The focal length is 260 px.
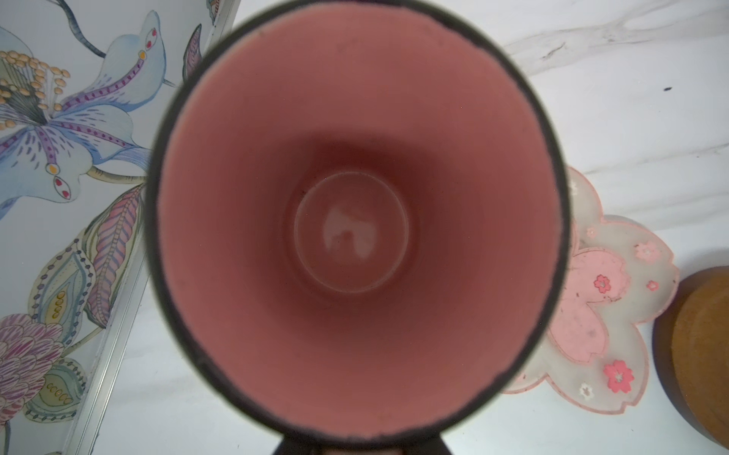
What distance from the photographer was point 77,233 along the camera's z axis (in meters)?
0.21

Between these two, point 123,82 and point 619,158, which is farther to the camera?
point 123,82

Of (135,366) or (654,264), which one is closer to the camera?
(654,264)

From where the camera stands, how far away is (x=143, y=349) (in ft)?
0.65

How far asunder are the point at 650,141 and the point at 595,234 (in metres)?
0.08

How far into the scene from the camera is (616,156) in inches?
7.36

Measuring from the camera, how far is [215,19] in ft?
0.94

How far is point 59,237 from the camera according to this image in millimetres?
202

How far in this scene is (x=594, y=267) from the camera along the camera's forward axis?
7.01 inches

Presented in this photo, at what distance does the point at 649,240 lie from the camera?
17.8cm

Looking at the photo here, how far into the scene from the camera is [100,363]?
0.25 metres

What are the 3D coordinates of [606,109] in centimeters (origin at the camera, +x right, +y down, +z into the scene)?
(18.5, -7.9, 19.2)

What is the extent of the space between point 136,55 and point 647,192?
41.7cm

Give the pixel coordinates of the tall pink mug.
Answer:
(351, 232)

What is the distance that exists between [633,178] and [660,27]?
0.12m

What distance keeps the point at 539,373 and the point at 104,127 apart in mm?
376

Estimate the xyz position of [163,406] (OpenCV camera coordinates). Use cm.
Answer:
(-14.8, 12.9, 19.1)

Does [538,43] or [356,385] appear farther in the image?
[538,43]
